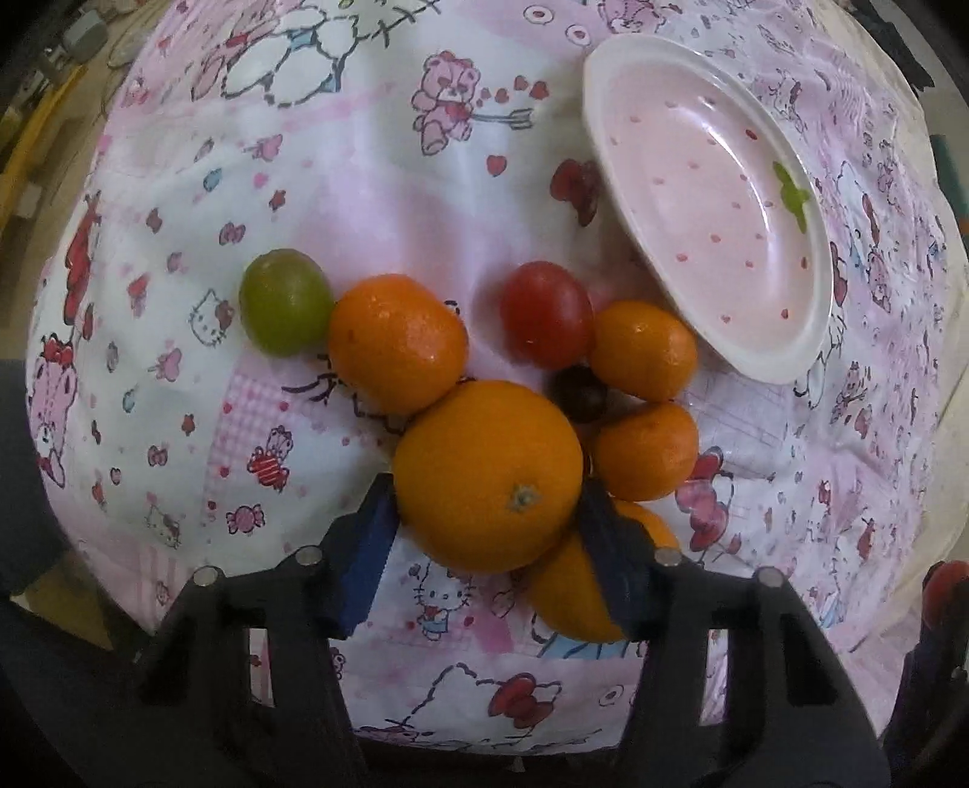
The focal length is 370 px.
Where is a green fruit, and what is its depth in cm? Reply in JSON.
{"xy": [285, 310], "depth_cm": 9.5}
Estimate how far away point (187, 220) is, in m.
0.089
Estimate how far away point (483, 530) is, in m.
0.094
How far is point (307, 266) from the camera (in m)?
0.097
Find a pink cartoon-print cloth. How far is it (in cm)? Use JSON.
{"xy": [364, 182], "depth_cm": 11.1}
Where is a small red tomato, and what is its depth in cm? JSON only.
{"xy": [545, 316], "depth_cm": 12.1}
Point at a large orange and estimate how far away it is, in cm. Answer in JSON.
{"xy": [488, 476], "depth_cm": 9.6}
